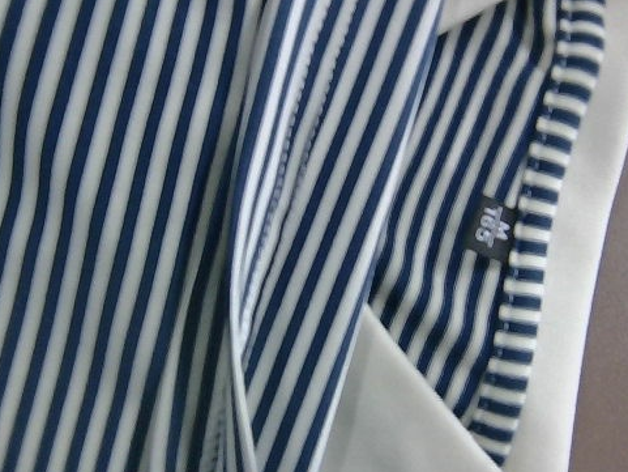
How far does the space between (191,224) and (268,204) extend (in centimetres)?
1.7

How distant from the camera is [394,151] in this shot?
0.448ft

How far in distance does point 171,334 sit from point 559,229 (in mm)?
100

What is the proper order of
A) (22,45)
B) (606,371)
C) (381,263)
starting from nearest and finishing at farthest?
1. (22,45)
2. (381,263)
3. (606,371)

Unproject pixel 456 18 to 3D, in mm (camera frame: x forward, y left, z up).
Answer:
(145, -34, 52)

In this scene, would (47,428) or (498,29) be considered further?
(498,29)

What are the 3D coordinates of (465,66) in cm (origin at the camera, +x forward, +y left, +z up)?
(15.3, -3.8, 4.3)

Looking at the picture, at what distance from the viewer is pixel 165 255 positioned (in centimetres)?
12.8

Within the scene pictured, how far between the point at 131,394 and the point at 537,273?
0.10m

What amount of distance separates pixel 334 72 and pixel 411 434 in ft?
0.28

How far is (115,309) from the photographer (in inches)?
4.98

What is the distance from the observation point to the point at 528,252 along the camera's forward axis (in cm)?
15.2

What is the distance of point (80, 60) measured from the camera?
12.2 centimetres

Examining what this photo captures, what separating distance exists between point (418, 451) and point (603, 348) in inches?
2.52

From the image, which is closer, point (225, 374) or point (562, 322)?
point (225, 374)

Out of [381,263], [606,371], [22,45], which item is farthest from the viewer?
[606,371]

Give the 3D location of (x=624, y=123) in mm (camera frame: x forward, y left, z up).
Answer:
(158, -79, 29)

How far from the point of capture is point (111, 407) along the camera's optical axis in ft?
0.42

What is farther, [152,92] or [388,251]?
[388,251]

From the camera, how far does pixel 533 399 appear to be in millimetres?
152

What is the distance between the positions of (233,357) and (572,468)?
0.10 metres

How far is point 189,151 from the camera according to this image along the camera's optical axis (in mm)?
129

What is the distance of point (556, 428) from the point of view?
0.504ft
